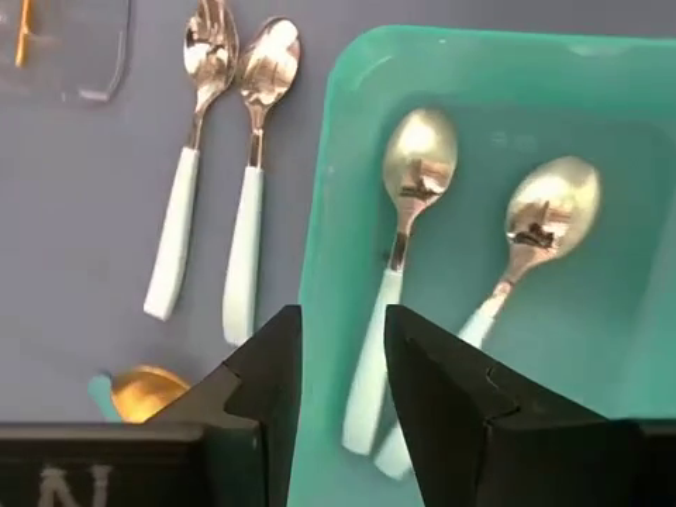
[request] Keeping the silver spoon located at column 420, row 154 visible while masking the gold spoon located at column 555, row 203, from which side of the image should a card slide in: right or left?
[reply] right
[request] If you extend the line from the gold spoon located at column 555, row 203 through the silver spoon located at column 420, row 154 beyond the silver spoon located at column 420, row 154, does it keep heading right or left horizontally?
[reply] left
